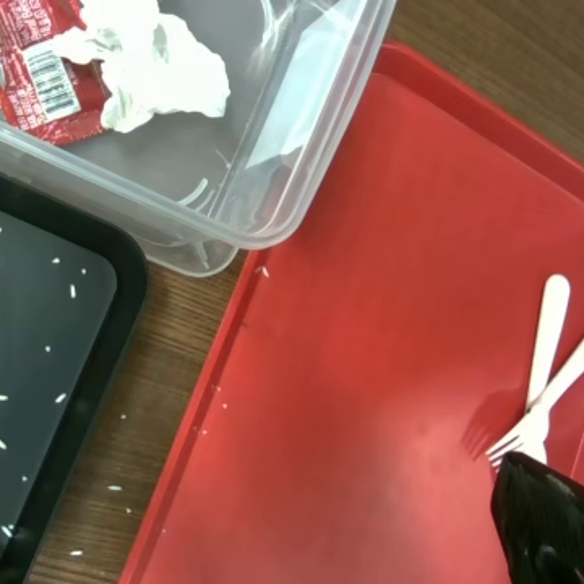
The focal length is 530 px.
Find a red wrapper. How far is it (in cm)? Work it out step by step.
Position in the image: (49, 96)
Endpoints: (4, 72), (98, 72)
Apparent size = 98 - 4 = 94 px
Actual size: about 4.2 cm
Distance = focal length * actual size / apparent size = 530 * 4.2 / 94 = 23.7 cm
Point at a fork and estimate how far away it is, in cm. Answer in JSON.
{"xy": [524, 438], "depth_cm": 32.9}
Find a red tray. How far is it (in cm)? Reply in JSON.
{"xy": [326, 484], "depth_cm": 30.6}
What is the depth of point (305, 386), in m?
0.302
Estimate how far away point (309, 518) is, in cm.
30.2
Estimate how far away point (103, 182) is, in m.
0.165
